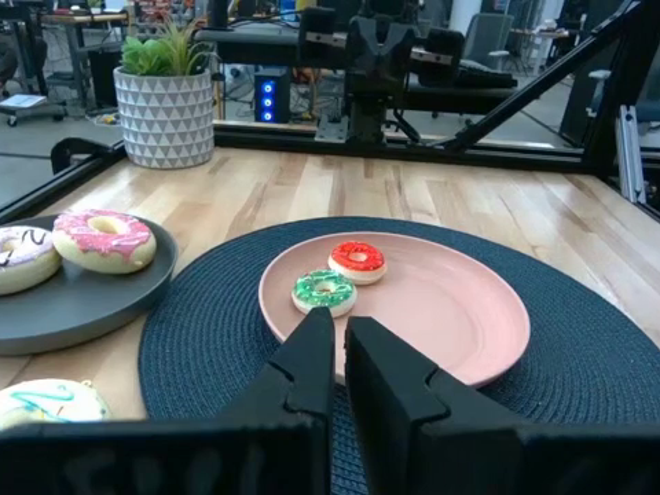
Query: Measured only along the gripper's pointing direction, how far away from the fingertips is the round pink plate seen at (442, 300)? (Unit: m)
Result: about 0.238 m
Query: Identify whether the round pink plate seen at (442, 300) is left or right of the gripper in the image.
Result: right
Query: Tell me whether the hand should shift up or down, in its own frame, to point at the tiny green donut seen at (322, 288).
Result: down
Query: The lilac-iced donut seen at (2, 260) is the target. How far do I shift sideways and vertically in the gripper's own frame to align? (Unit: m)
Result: left: 0.257 m, then down: 0.074 m
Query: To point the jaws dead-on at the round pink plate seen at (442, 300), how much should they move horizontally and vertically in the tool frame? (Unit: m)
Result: right: 0.104 m, then down: 0.109 m
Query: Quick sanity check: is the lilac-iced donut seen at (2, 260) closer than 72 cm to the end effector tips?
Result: yes
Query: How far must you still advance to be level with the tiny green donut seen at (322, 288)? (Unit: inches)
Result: about 9.0 in
